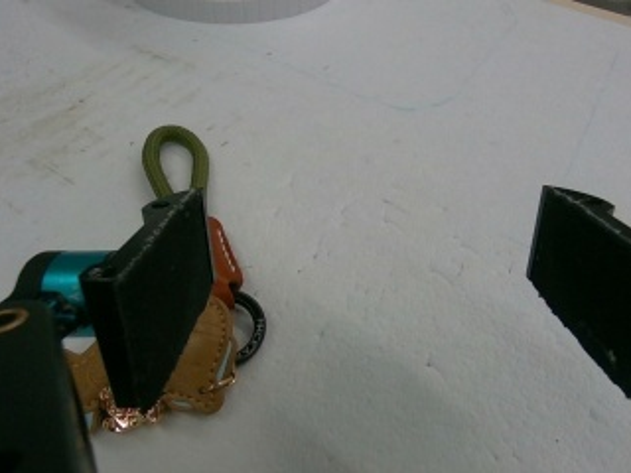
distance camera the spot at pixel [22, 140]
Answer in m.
0.210
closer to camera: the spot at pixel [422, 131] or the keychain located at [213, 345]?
keychain located at [213, 345]
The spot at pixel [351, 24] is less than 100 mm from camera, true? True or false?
False
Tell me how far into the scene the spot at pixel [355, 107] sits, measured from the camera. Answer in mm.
230
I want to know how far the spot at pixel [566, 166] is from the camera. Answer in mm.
203
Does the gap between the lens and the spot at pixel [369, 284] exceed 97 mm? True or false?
True
